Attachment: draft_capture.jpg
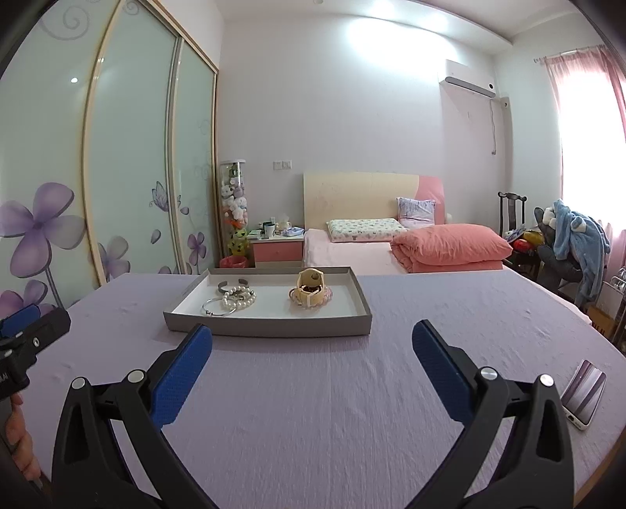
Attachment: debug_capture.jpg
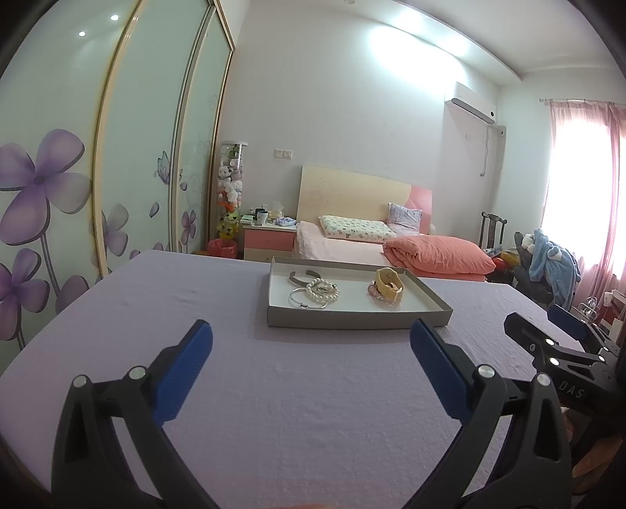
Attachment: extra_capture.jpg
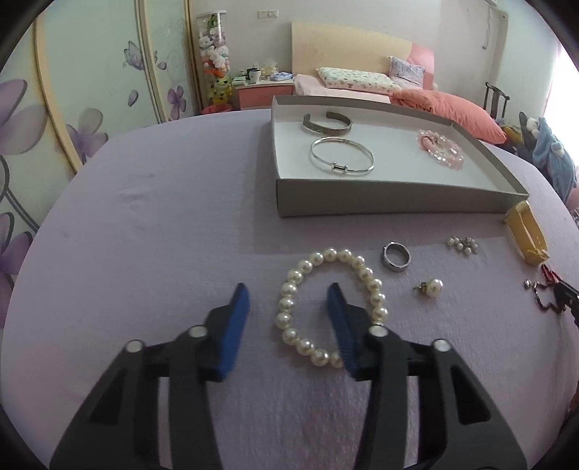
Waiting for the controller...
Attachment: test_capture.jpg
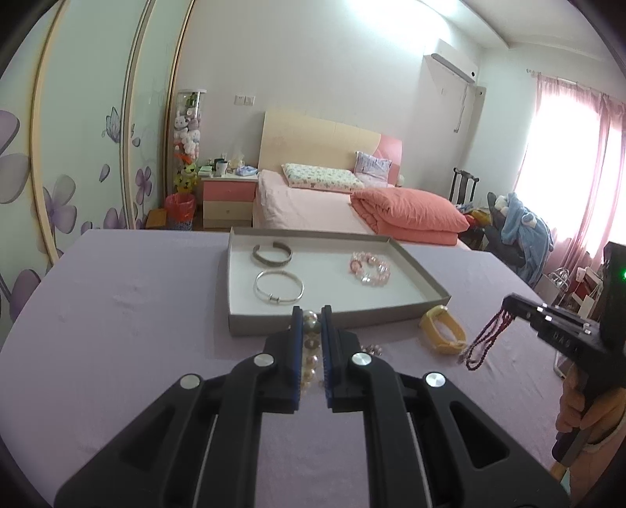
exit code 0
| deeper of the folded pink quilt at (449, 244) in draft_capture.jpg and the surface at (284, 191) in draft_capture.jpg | the surface at (284, 191) in draft_capture.jpg |
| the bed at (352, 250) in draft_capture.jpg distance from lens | 175 centimeters |
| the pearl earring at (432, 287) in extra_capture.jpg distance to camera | 12 centimeters |
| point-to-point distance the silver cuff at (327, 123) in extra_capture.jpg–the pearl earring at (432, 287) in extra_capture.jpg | 25 centimeters |
